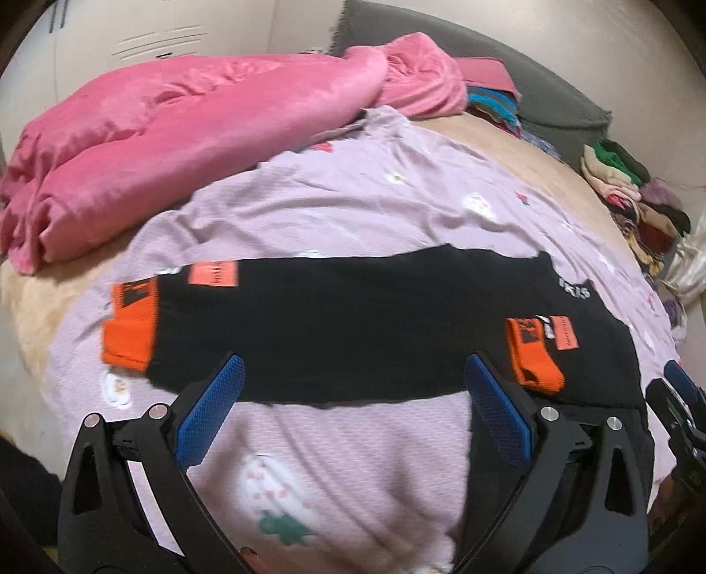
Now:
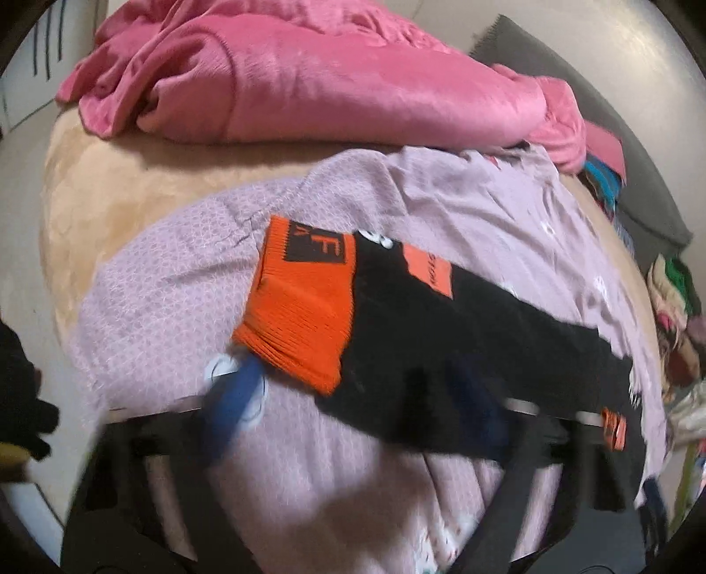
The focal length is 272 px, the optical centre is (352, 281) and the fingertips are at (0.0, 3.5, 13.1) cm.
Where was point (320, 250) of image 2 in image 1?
[138, 293]
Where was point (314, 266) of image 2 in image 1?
[135, 304]
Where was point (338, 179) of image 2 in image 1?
[146, 243]
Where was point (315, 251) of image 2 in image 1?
[136, 295]
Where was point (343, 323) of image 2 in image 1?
[151, 331]
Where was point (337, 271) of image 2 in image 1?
[147, 302]
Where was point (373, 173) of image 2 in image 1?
[166, 227]
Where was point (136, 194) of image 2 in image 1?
[56, 303]
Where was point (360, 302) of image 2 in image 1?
[165, 315]
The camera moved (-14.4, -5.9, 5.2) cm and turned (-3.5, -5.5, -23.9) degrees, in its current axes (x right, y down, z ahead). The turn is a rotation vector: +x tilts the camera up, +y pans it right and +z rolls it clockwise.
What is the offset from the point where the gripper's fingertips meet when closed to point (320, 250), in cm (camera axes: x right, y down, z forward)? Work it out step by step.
Match in image 1: (138, 293)
Lens distortion: too large to triangulate
Depth ≈ 15.2 cm
Right of the camera = (x - centre x) × depth / focal length = (320 - 352) × 15.2 / 272 = -1.8 cm
Down from the camera = (y - centre y) × depth / focal length = (250 - 281) × 15.2 / 272 = -1.7 cm
Offset = (right, down, depth) - fingertips = (-1.8, -1.7, 15.2) - (0.0, 3.5, 13.1) = (-1.8, -5.2, 2.1) cm
Between the fingers? no
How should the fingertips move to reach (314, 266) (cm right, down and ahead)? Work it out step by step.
Match in image 1: (135, 304)
Lens distortion: too large to triangulate
Depth ≈ 14.6 cm
Right of the camera = (x - centre x) × depth / focal length = (314 - 352) × 14.6 / 272 = -2.0 cm
Down from the camera = (y - centre y) × depth / focal length = (266 - 281) × 14.6 / 272 = -0.8 cm
Offset = (right, down, depth) - fingertips = (-2.0, -0.8, 14.6) - (0.0, 3.5, 13.1) = (-2.0, -4.3, 1.5) cm
Between the fingers? no
